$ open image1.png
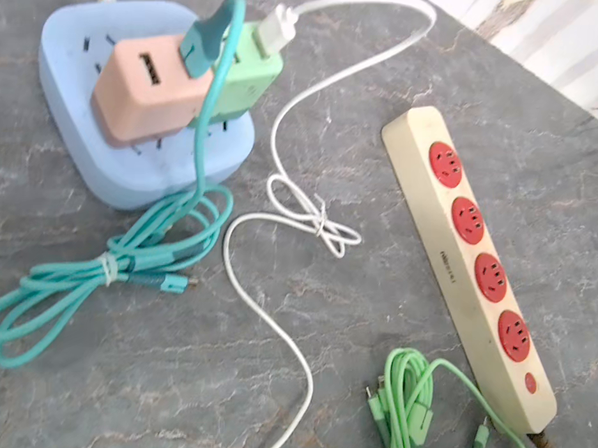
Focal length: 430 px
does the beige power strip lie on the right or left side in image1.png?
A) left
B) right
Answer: B
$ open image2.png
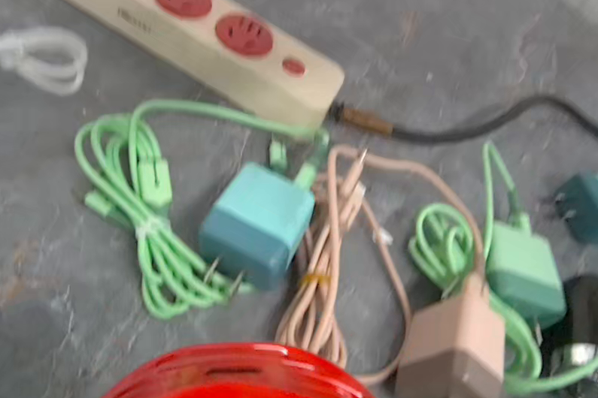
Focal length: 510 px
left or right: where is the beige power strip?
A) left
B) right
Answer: A
